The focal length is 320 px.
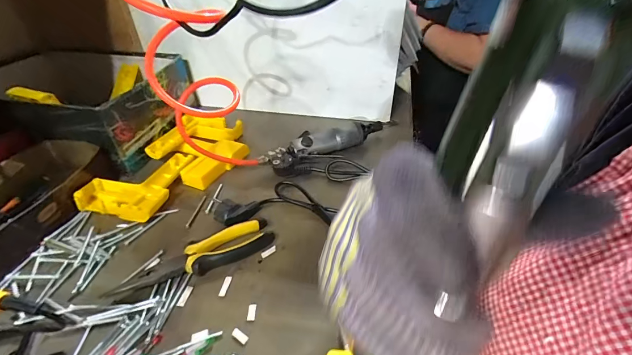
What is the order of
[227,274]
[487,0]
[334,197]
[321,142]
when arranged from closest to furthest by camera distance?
[227,274] → [334,197] → [321,142] → [487,0]

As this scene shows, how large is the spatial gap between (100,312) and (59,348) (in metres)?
0.042

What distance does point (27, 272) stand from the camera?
38.0 cm

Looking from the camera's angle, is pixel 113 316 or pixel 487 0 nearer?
pixel 113 316

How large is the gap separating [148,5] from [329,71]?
37.1 centimetres

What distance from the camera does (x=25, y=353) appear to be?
30.9cm

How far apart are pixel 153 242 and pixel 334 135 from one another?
1.044 feet

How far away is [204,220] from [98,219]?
15.1cm

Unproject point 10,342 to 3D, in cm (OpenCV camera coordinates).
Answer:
(-29.8, 16.1, 31.6)

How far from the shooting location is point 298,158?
1.741 feet

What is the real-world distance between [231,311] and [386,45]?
476 millimetres

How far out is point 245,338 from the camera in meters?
0.322

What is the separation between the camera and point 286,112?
2.195 feet

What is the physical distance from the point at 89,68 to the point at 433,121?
0.969m

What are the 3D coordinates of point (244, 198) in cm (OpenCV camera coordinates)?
(-11.0, 3.2, 50.0)

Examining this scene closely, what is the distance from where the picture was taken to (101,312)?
342 mm

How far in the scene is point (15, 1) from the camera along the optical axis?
542mm

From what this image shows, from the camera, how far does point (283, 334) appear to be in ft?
1.055

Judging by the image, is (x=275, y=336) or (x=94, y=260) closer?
(x=275, y=336)

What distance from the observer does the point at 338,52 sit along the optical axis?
1.854 ft

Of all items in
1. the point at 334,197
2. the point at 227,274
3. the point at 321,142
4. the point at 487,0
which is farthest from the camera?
the point at 487,0

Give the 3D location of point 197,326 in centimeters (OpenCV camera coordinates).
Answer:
(-12.2, 15.3, 33.4)

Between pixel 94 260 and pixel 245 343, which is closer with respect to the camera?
pixel 245 343
